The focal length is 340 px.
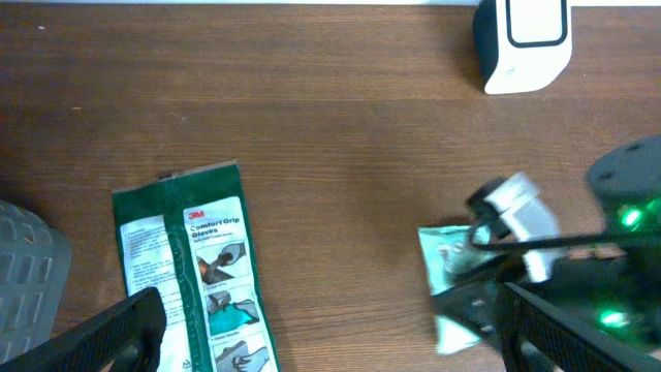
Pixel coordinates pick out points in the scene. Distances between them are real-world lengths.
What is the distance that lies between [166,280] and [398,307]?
24.2 cm

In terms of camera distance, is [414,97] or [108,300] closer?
[108,300]

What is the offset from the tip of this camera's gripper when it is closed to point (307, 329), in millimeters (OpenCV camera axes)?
(-25, 114, 253)

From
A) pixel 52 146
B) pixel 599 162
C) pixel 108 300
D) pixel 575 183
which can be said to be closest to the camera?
pixel 599 162

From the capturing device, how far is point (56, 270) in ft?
1.076

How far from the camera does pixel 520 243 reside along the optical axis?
0.748 ft

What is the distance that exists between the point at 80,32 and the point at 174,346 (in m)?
0.401

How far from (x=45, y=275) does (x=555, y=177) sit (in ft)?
1.841

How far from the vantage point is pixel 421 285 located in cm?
36.7

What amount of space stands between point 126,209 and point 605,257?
1.420 ft

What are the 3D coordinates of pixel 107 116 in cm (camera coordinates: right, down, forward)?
(-26.6, -8.4, 39.5)

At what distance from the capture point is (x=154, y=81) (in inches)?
16.14

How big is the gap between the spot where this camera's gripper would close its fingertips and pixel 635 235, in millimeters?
174

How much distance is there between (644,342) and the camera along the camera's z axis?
19.5cm

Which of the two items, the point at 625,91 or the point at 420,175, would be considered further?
the point at 625,91

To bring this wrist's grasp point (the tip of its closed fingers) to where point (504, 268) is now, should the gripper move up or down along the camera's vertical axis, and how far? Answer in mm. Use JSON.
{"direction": "down", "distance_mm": 28}

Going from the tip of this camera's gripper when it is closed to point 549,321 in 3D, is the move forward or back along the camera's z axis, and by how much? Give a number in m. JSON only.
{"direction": "back", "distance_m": 0.021}

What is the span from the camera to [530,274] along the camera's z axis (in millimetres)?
240

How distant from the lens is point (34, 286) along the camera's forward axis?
0.974ft

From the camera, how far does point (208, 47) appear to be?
16.82 inches

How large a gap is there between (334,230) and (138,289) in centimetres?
21.1

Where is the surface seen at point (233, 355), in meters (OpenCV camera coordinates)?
(-0.092, 0.159, 0.313)

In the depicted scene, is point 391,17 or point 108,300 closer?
point 108,300

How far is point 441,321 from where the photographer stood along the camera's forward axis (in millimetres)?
344

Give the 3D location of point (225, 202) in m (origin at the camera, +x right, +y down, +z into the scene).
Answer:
(-0.114, 0.017, 0.361)

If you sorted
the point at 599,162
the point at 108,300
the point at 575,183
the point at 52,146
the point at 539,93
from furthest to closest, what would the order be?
the point at 539,93, the point at 575,183, the point at 52,146, the point at 108,300, the point at 599,162

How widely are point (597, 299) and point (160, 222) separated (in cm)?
37.8
